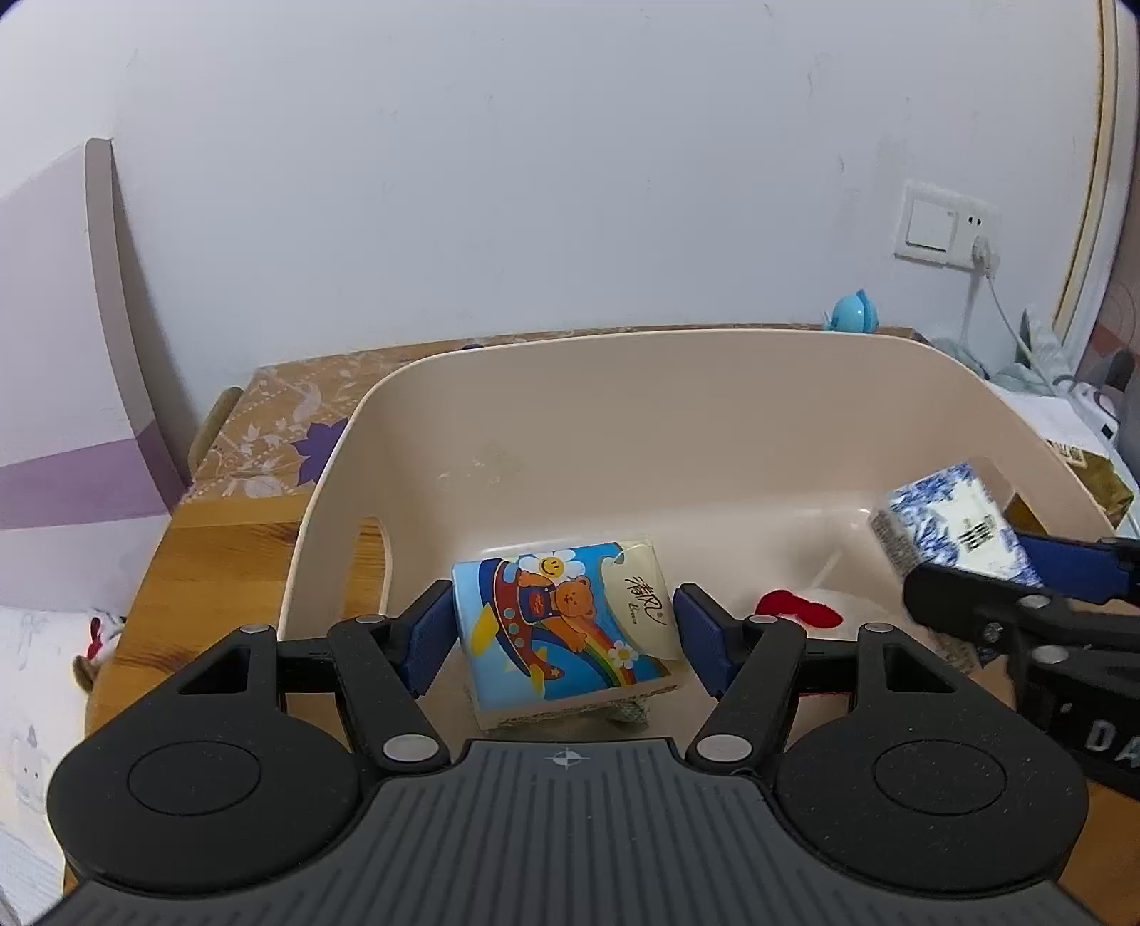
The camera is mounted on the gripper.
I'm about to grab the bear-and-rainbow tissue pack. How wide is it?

5.8 cm

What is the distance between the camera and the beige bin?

27.7 cm

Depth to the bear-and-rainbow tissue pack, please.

13.7 cm

